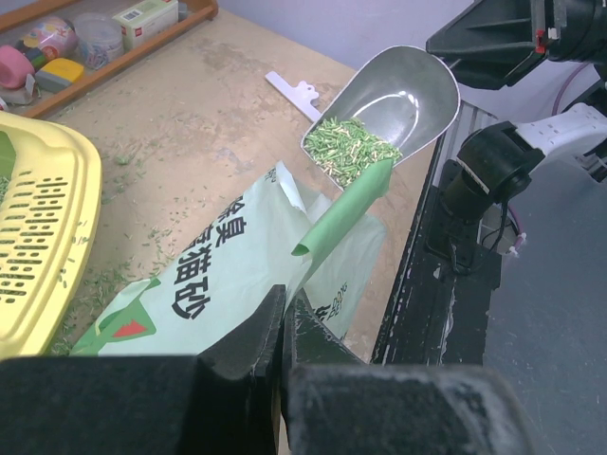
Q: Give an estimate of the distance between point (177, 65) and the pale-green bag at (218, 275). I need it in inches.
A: 19.7 in
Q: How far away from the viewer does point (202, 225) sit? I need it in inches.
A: 17.4 in
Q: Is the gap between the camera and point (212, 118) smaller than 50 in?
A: Yes
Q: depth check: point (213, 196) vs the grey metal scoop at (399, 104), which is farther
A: Point (213, 196)
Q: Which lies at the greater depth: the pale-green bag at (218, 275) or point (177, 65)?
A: Point (177, 65)
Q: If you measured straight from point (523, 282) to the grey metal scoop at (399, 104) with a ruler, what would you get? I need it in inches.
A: 13.5 in
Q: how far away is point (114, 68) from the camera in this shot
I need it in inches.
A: 20.9 in
